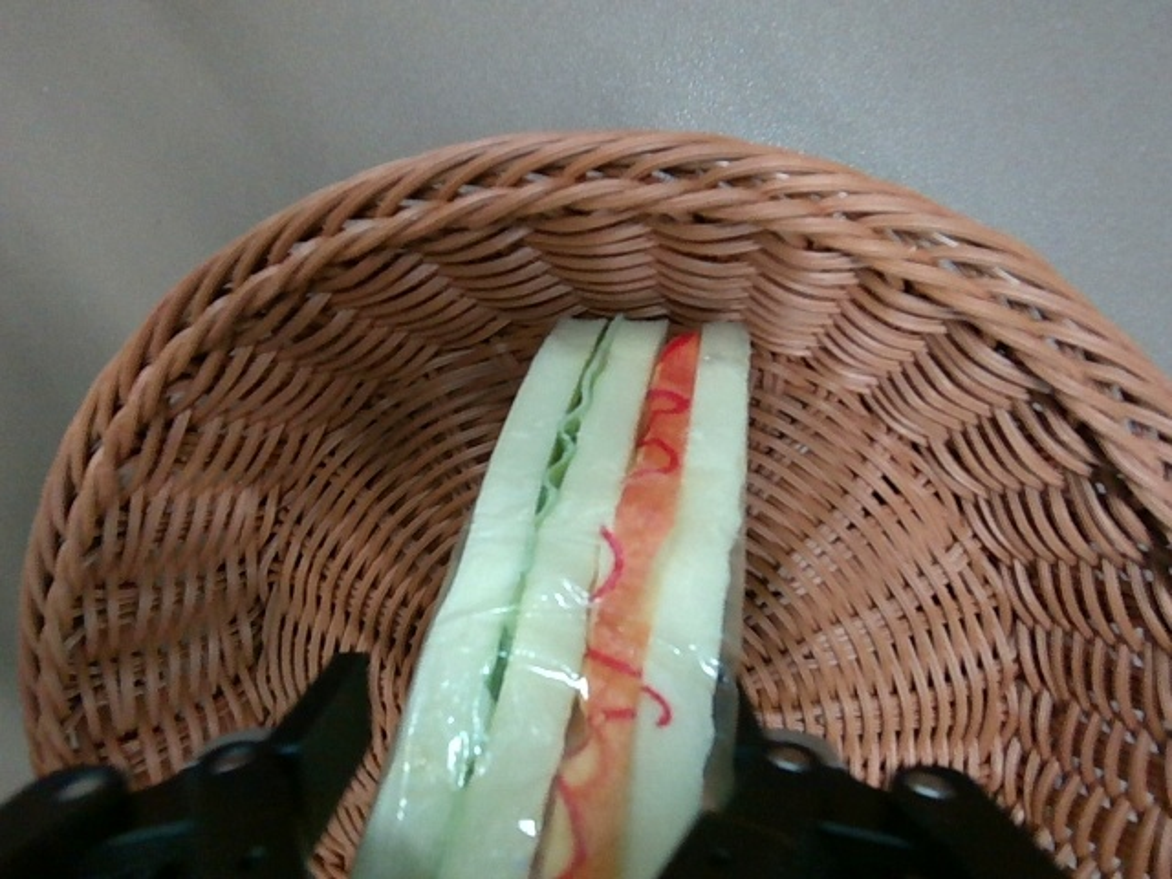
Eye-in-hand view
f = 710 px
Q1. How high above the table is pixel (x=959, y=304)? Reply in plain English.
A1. It's 5 centimetres up.

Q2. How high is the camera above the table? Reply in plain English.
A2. It's 19 centimetres up.

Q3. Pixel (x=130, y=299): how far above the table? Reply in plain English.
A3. Its height is 0 centimetres.

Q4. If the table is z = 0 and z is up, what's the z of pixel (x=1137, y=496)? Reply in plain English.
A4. Its height is 5 centimetres.

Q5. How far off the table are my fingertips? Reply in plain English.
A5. The tips are 5 centimetres up.

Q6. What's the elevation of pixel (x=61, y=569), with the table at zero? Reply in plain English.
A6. It's 5 centimetres up.

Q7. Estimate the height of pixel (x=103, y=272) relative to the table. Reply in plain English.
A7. Its height is 0 centimetres.

